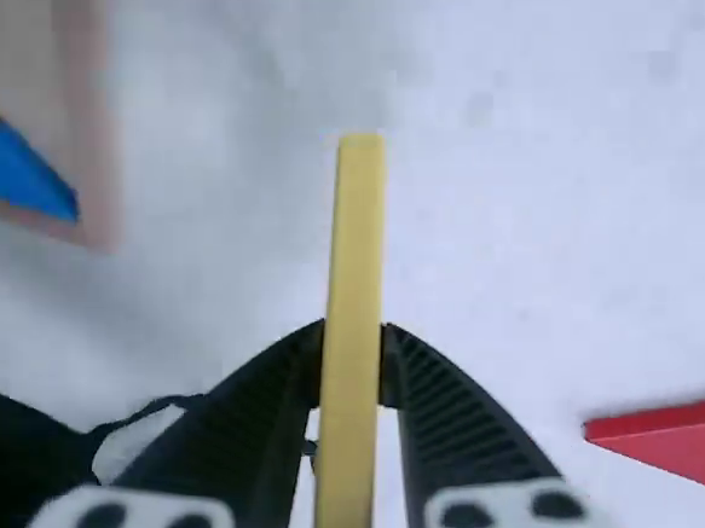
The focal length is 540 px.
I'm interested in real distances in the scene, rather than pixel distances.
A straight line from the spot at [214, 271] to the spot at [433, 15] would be 10.5 centimetres long.
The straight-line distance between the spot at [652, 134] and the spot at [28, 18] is 16.2 centimetres.
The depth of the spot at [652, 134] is 13.6 centimetres.
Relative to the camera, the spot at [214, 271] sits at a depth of 18.4 centimetres.
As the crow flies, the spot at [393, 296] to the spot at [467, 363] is 3.9 centimetres.
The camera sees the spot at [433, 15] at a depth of 12.8 centimetres.
